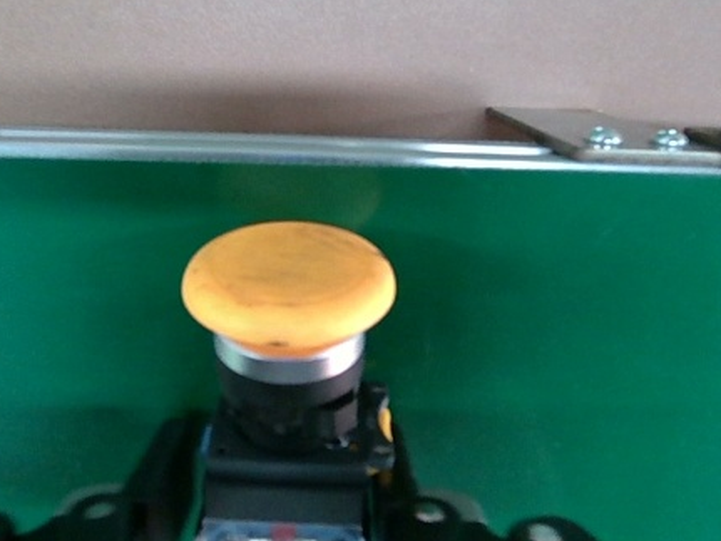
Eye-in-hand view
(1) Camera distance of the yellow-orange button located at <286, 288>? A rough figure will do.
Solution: 12 centimeters
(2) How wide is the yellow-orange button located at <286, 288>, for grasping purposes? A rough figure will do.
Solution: 4 centimeters
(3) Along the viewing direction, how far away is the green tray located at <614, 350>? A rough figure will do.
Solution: 14 centimeters
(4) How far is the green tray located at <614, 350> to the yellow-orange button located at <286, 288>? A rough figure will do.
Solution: 8 centimeters
